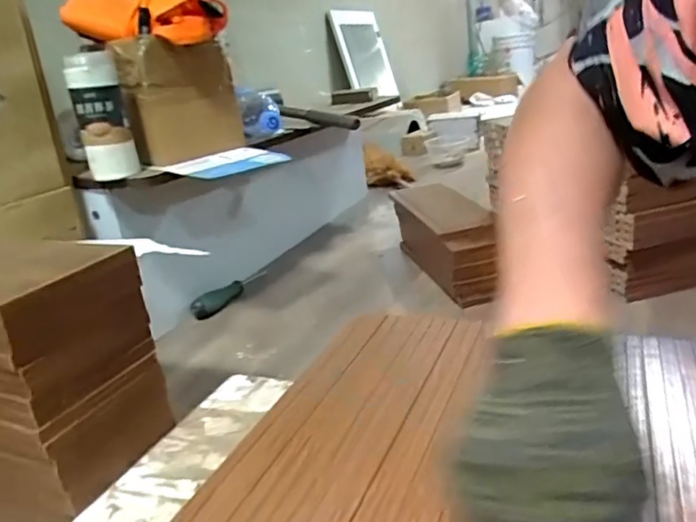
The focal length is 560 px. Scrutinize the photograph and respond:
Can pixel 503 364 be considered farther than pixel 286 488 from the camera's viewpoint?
No

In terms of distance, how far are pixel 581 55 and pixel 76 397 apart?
425 millimetres

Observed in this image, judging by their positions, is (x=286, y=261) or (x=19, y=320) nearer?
(x=19, y=320)

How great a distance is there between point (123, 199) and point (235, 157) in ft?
0.526

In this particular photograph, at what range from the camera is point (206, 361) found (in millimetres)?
761

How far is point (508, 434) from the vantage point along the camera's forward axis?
24.6 cm

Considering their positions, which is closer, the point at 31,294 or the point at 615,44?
the point at 615,44

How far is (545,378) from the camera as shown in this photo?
0.855 feet

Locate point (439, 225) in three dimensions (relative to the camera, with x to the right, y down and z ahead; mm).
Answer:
(141, -55, 858)

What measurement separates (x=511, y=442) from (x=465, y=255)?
575 mm

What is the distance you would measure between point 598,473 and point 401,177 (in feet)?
4.375

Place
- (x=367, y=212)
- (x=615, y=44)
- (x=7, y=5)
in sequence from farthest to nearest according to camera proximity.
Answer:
(x=367, y=212)
(x=7, y=5)
(x=615, y=44)

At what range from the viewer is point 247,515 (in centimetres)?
34.1

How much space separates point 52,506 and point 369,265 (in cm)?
67.4

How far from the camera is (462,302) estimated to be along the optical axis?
81.3 centimetres

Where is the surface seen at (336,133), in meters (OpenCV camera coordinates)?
(-0.024, -0.265, 1.158)

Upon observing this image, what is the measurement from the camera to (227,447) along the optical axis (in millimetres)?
492

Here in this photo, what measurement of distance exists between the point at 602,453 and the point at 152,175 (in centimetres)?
64.5

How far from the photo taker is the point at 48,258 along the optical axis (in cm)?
44.7

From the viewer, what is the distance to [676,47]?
289 millimetres

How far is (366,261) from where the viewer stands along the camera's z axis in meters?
1.048

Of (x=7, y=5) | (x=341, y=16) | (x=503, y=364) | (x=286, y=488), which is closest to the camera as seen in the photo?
(x=503, y=364)

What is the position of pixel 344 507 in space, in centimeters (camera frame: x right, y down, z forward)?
(-0.2, 14.7, 33.6)
